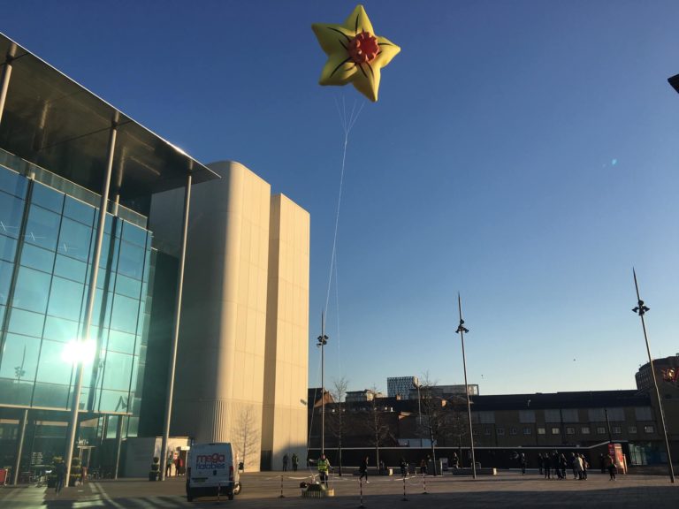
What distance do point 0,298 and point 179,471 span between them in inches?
826

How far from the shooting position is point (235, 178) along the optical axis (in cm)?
5491

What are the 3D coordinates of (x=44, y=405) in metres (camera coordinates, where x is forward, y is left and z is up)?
(34.19, 18.85, -9.64)

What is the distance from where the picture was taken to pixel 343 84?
1844cm

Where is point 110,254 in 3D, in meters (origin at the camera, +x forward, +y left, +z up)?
(41.69, 17.82, -0.03)

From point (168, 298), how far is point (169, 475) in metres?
15.6

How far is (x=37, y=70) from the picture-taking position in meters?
33.2

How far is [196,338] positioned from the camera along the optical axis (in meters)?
50.4

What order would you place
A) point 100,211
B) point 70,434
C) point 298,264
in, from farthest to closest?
1. point 298,264
2. point 100,211
3. point 70,434

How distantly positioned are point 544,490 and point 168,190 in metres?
42.2

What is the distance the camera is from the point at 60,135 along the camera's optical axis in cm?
4062

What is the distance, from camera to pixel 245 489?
32.0 metres

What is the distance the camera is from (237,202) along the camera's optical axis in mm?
54500

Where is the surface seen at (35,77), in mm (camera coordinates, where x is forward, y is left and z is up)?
(33875, 19240, 11230)

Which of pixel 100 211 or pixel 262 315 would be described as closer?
pixel 100 211

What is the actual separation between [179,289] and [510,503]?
31.3 metres

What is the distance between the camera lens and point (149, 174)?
4766 cm

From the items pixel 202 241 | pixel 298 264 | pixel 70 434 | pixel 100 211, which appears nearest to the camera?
pixel 70 434

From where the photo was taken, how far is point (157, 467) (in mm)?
39344

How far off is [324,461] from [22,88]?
101ft

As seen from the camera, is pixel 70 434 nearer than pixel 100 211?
Yes

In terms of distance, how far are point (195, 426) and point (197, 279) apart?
45.1 ft

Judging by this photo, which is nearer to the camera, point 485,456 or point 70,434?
point 70,434
